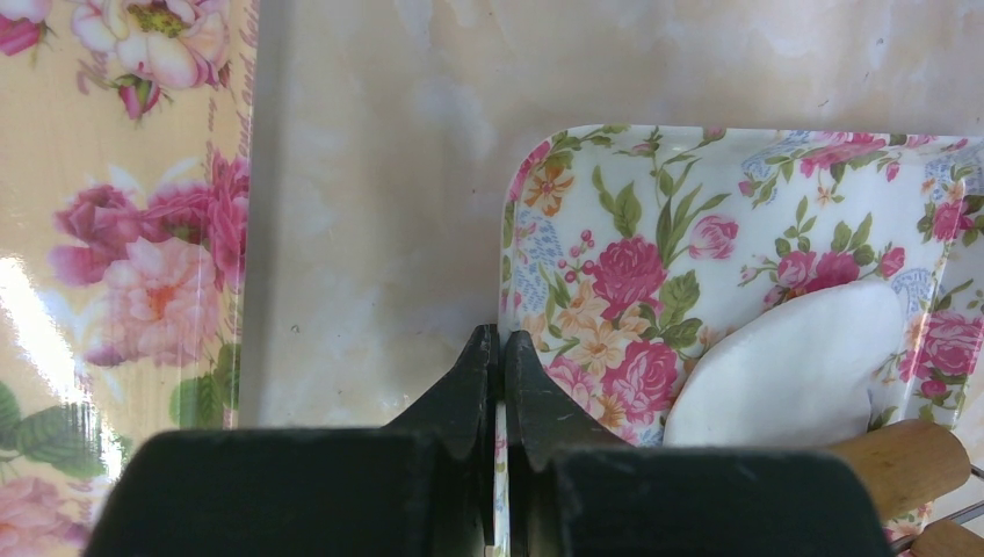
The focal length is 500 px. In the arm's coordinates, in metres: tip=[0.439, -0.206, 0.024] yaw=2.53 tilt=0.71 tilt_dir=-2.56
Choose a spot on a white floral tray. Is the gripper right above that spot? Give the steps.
White floral tray: at (678, 226)
Where the gripper would land: (496, 339)
Gap right in the image ≈ 0.060 m
Gap up in the image ≈ 0.033 m
Image right, in the arm's axes = (cos(yaw), sin(yaw)) = (cos(2.53), sin(2.53)) = (-0.819, 0.574)
Image up, in the arm's axes = (-sin(yaw), cos(yaw)) = (-0.574, -0.819)
Move = gap right × image right + gap up × image up = 0.060 × (-0.819, 0.574) + 0.033 × (-0.574, -0.819) = (-0.068, 0.007) m
Target = tip + move = (0.439, -0.206) + (-0.068, 0.007) = (0.371, -0.199) m
Distance to move = √((-0.068)² + 0.007²) = 0.068 m
Lined up (within 0.02 m)? 0.068 ≥ 0.02, so no
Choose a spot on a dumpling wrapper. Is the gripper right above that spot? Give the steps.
Dumpling wrapper: at (773, 393)
Where the gripper would land: (496, 339)
Gap right in the image ≈ 0.107 m
Gap up in the image ≈ -0.031 m
Image right, in the arm's axes = (cos(yaw), sin(yaw)) = (cos(2.53), sin(2.53)) = (-0.819, 0.574)
Image up, in the arm's axes = (-sin(yaw), cos(yaw)) = (-0.574, -0.819)
Move = gap right × image right + gap up × image up = 0.107 × (-0.819, 0.574) + (-0.031) × (-0.574, -0.819) = (-0.070, 0.087) m
Target = tip + move = (0.439, -0.206) + (-0.070, 0.087) = (0.369, -0.119) m
Distance to move = √((-0.070)² + 0.087²) = 0.112 m
Lined up (within 0.02 m)? 0.112 ≥ 0.02, so no
